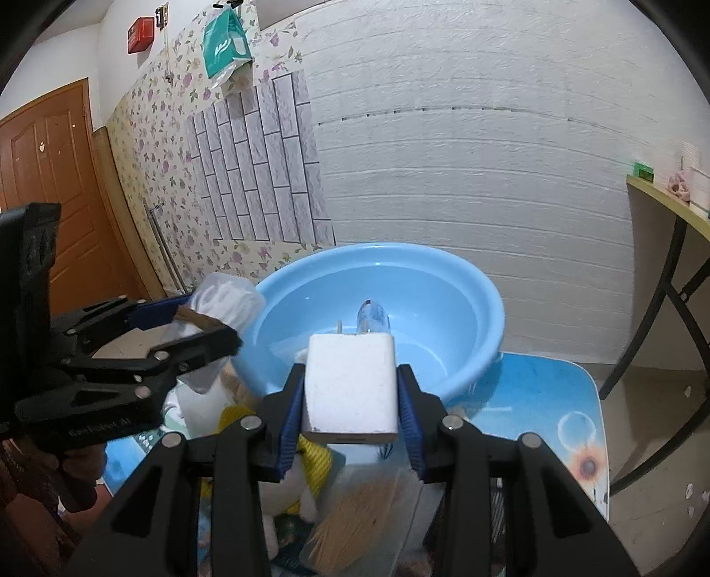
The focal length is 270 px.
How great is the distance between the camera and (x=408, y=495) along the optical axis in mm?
171

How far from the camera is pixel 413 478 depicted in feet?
0.604

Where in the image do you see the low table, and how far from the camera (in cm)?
(554, 400), 21.0 cm

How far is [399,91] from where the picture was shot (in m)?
0.526

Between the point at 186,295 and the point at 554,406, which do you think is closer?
the point at 186,295

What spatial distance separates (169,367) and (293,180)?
818 millimetres

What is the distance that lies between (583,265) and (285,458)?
0.843 meters

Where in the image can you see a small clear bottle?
(373, 317)

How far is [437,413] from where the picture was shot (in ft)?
0.274

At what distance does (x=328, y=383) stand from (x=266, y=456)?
4.5 cm

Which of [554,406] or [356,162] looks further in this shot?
[356,162]

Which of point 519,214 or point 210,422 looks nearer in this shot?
point 210,422

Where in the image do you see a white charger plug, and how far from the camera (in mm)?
(350, 388), 105 mm

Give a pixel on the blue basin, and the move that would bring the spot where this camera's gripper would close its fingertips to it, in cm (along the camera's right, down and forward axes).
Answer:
[444, 283], offset (9.8, -5.3, 15.1)

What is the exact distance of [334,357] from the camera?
4.47 inches

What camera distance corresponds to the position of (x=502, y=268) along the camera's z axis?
68.8cm

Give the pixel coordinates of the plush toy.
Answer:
(288,479)

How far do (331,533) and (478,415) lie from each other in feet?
0.553

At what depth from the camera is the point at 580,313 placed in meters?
0.632

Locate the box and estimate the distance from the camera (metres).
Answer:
(224, 306), 0.158 metres

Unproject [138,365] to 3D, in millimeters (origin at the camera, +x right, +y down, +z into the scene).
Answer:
(-97, 30, 93)

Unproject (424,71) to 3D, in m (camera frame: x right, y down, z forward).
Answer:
(0.175, -0.551, 0.468)

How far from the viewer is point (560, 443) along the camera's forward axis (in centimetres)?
17.0
